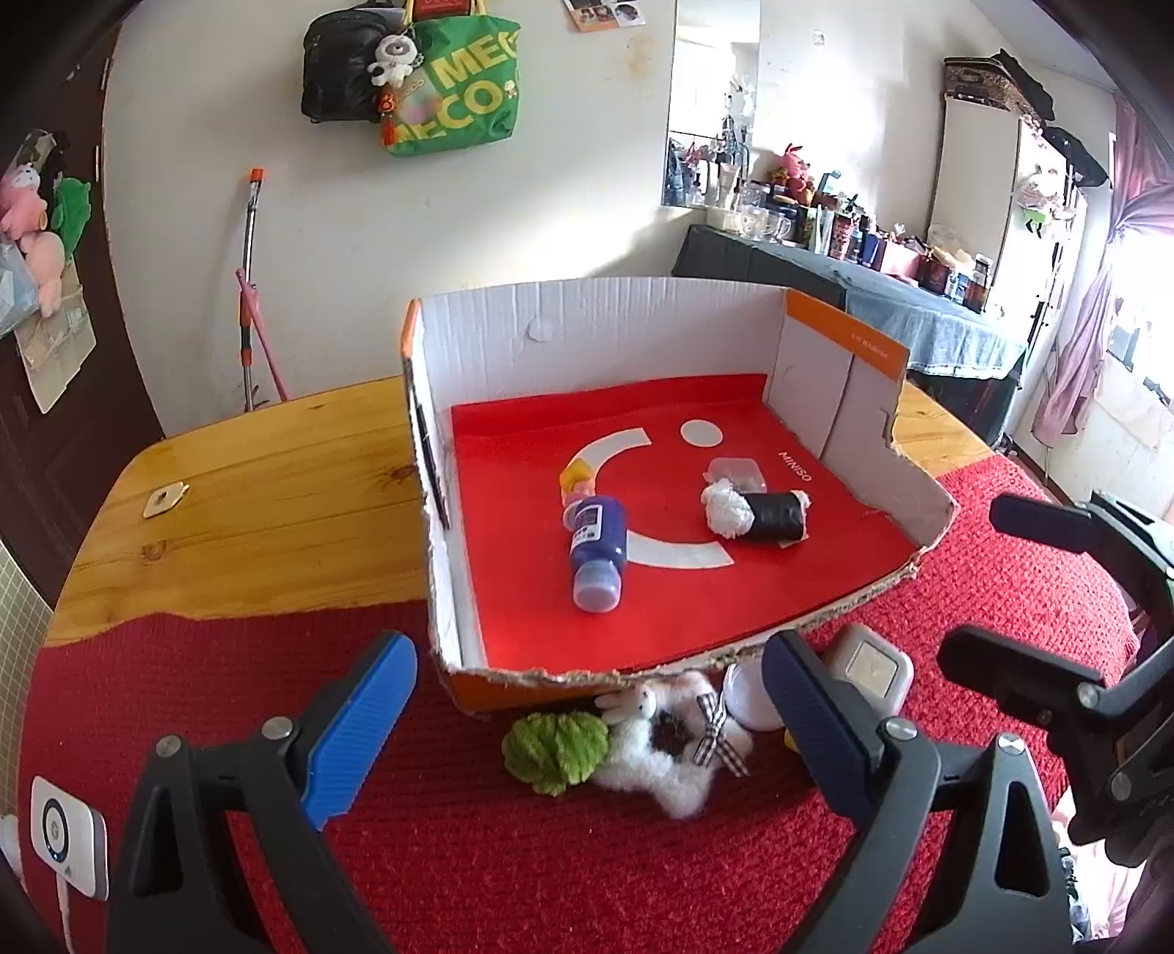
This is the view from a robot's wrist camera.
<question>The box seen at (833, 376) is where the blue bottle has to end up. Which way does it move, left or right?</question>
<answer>right</answer>
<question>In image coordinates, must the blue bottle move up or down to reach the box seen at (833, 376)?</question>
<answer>up</answer>
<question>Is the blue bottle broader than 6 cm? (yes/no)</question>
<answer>no</answer>
